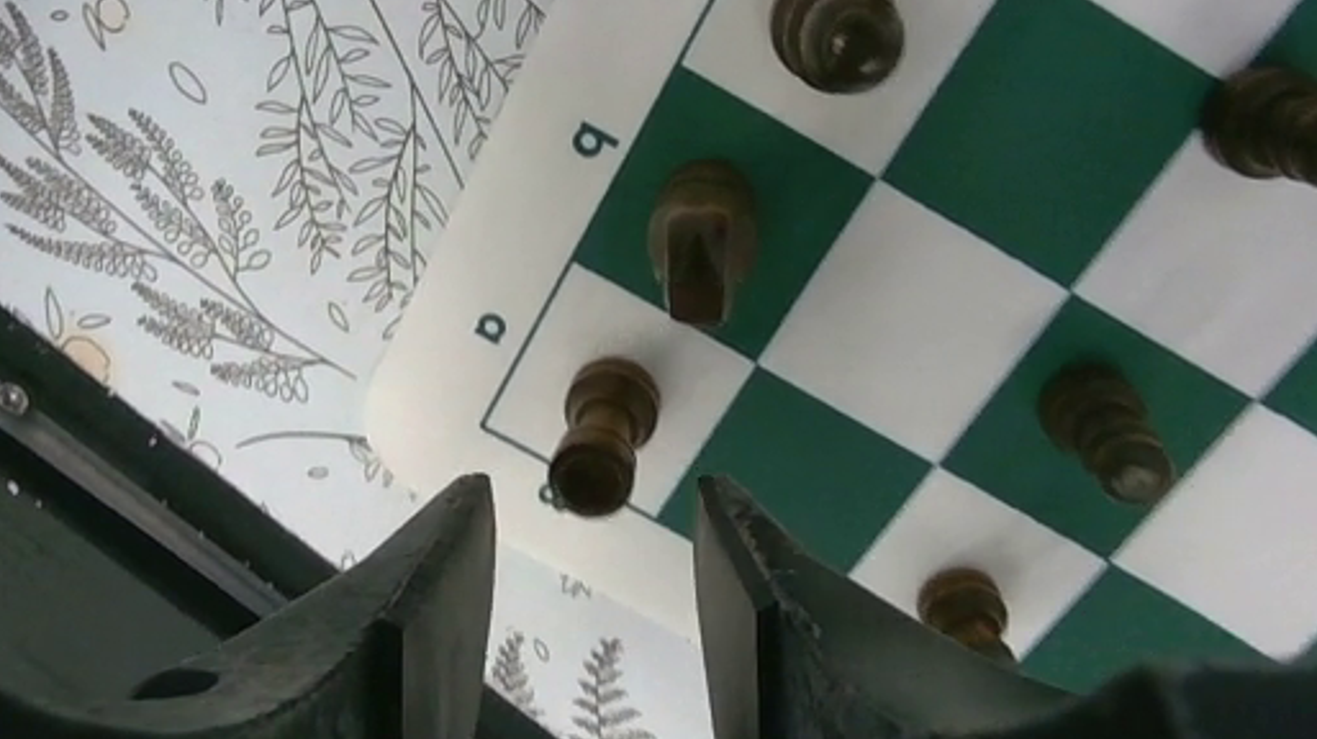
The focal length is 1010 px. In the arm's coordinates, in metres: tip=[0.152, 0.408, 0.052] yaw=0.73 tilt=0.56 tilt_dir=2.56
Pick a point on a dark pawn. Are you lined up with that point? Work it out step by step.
Dark pawn: at (835, 24)
Going straight down, the gripper lands at: (591, 493)
Gap right in the image ≈ 0.032 m
Gap up in the image ≈ 0.067 m
Image right, in the arm's axes = (cos(yaw), sin(yaw)) = (cos(0.73), sin(0.73)) = (0.745, 0.667)
Image up, in the arm's axes = (-sin(yaw), cos(yaw)) = (-0.667, 0.745)
Move = gap right × image right + gap up × image up = 0.032 × (0.745, 0.667) + 0.067 × (-0.667, 0.745) = (-0.021, 0.071) m
New position = tip + move = (0.152, 0.408) + (-0.021, 0.071) = (0.131, 0.479) m
Distance to move = √((-0.021)² + 0.071²) = 0.074 m
Lined up (within 0.02 m)? 0.074 ≥ 0.02, so no
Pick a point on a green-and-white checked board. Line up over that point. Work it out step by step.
Green-and-white checked board: at (1002, 216)
Going straight down, the gripper lands at: (591, 493)
Gap right in the image ≈ 0.062 m
Gap up in the image ≈ 0.037 m
Image right, in the arm's axes = (cos(yaw), sin(yaw)) = (cos(0.73), sin(0.73)) = (0.745, 0.667)
Image up, in the arm's axes = (-sin(yaw), cos(yaw)) = (-0.667, 0.745)
Move = gap right × image right + gap up × image up = 0.062 × (0.745, 0.667) + 0.037 × (-0.667, 0.745) = (0.022, 0.069) m
New position = tip + move = (0.152, 0.408) + (0.022, 0.069) = (0.174, 0.477) m
Distance to move = √(0.022² + 0.069²) = 0.072 m
Lined up before moving (within 0.02 m)? 0.072 ≥ 0.02, so no
